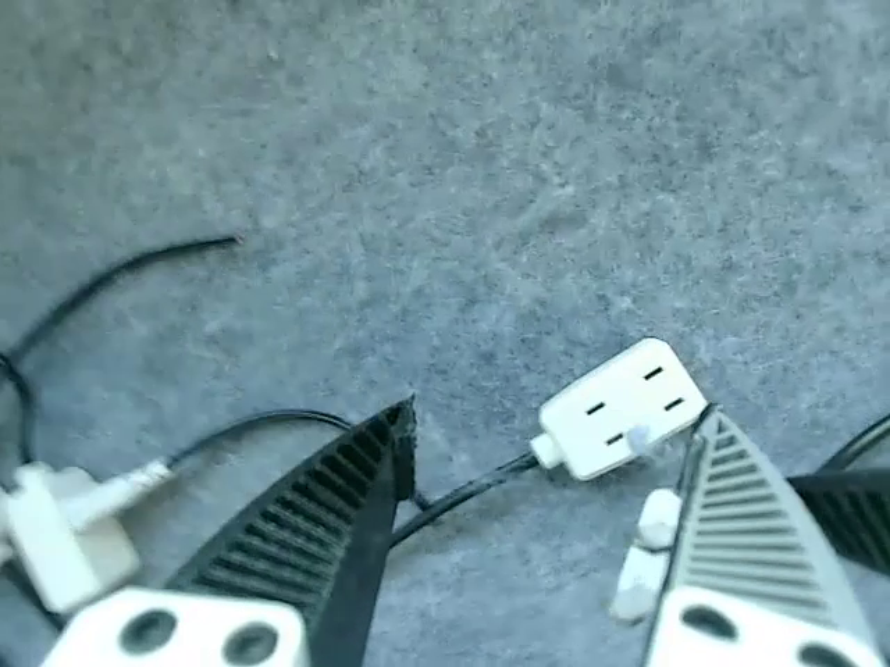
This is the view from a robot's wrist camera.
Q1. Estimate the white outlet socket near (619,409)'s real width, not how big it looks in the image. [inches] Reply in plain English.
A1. Around 1.3 in, I'd say.

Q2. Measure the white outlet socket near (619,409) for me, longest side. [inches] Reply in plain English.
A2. It comes to about 2.4 in.

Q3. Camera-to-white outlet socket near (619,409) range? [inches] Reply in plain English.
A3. About 8.8 in from the camera.

